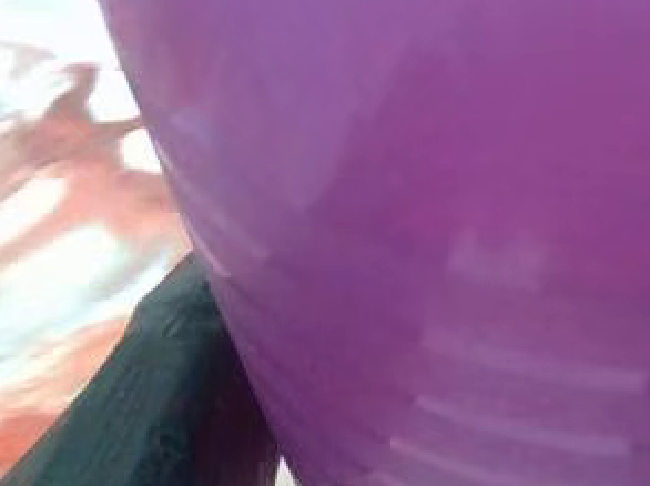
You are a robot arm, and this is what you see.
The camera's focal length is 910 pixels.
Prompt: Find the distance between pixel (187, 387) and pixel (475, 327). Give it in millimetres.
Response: About 24 millimetres.

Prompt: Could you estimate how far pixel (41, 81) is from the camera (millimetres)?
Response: Pixel (41, 81) sits about 250 millimetres away.

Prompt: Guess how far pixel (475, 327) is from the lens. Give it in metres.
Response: It's roughly 0.054 metres from the lens.

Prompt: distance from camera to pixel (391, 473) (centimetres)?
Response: It's about 6.6 centimetres away.

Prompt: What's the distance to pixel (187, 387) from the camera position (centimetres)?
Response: That's 6.9 centimetres.

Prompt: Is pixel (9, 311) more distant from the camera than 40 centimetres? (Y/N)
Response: N

